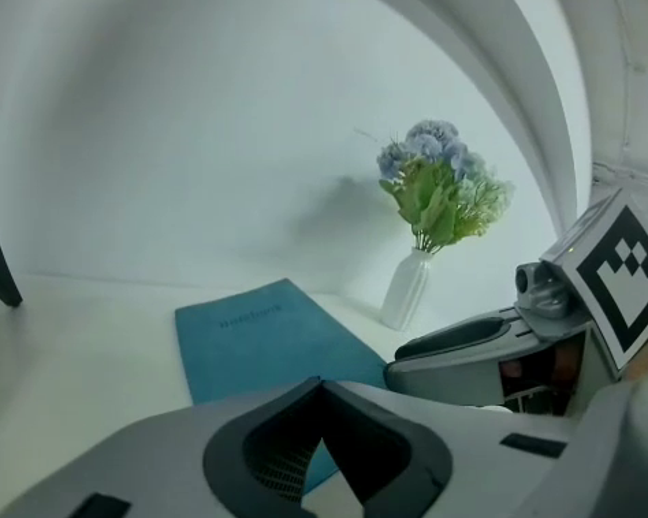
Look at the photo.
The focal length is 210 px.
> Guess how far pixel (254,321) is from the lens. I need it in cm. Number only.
21
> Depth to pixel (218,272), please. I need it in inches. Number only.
11
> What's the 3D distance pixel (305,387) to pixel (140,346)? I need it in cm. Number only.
17
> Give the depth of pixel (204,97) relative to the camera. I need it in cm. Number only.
20
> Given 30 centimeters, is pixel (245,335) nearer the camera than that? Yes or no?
Yes.
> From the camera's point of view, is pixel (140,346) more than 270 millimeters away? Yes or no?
No.
